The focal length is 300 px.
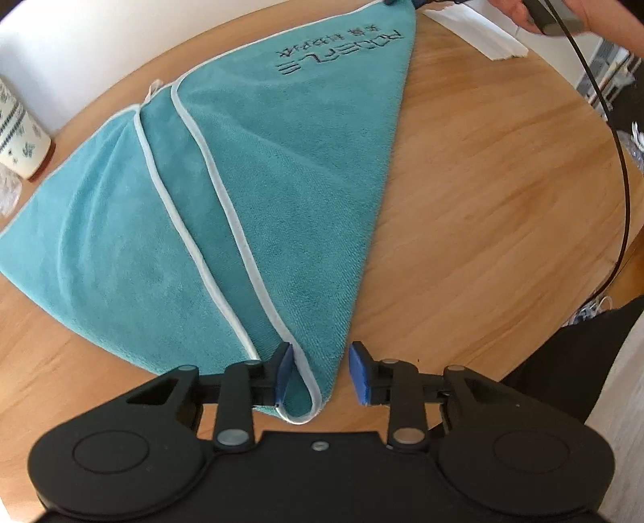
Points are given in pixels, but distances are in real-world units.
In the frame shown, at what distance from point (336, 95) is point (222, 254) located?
0.504 ft

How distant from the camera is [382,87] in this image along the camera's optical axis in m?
0.212

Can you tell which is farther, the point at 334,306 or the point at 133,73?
the point at 133,73

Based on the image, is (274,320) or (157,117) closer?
(274,320)

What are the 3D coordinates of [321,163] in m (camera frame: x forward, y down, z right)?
(0.193, -0.074, -0.002)

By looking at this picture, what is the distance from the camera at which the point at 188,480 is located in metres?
0.042

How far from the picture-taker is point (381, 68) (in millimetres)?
218

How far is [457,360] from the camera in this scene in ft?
0.519

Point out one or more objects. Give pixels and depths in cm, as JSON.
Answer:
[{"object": "teal towel", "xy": [282, 181], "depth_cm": 18.9}]

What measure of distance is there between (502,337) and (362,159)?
0.484 feet

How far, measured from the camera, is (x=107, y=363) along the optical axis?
0.172 m

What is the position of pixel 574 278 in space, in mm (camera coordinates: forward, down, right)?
(163, 2, 183)

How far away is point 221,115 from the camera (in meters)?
0.209

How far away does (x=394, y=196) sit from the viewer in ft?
0.614

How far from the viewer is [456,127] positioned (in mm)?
200

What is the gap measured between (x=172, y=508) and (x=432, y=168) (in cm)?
21.9

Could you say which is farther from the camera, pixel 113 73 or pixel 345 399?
pixel 113 73

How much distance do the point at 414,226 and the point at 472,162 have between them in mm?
75
